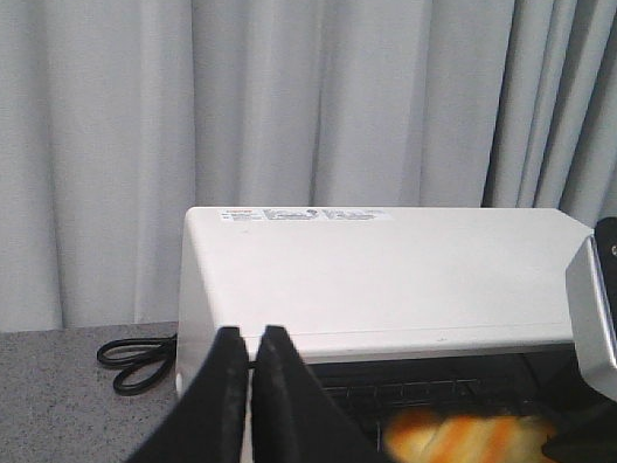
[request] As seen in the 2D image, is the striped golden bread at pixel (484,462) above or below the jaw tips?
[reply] Below.
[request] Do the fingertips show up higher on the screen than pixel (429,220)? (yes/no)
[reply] No.
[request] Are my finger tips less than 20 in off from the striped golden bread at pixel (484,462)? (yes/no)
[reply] Yes.
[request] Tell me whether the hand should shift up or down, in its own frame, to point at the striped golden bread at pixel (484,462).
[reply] Down.
